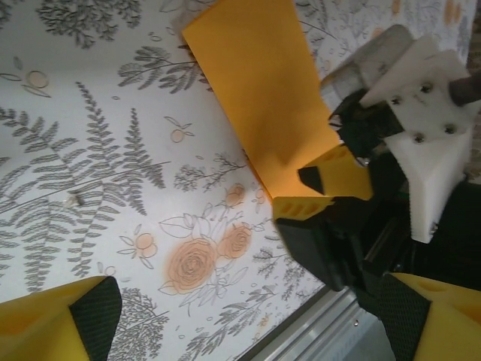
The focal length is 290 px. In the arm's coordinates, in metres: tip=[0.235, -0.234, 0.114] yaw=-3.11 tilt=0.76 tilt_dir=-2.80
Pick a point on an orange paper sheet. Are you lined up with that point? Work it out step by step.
Orange paper sheet: pixel (248, 44)
Where the gripper would land if it went straight down: (128, 211)
Gap right in the image ≈ 0.090 m
Gap up in the image ≈ 0.097 m
Image right, in the arm's axes = (cos(yaw), sin(yaw)) = (cos(-3.11), sin(-3.11)) = (-1.000, -0.032)
Image up, in the arm's axes = (-sin(yaw), cos(yaw)) = (0.032, -1.000)
Move = gap right × image right + gap up × image up = 0.090 × (-1.000, -0.032) + 0.097 × (0.032, -1.000) = (-0.087, -0.100) m
Goal = tip + move = (0.235, -0.234) + (-0.087, -0.100) = (0.148, -0.334) m
Length of the move = √((-0.087)² + (-0.100)²) = 0.133 m
Lined up (within 0.02 m)? 0.133 ≥ 0.02, so no
